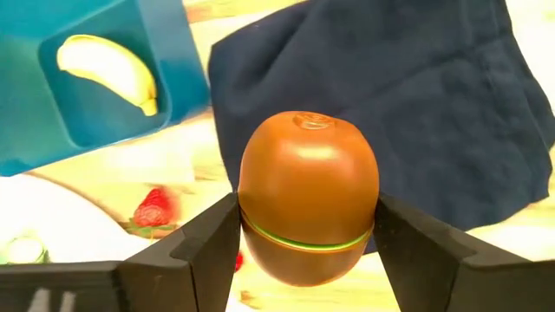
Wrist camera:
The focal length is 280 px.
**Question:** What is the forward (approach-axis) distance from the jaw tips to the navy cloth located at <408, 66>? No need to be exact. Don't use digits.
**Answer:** four inches

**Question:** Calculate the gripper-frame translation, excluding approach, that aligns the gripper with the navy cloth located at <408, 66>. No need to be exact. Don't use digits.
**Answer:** right by three inches, up by two inches

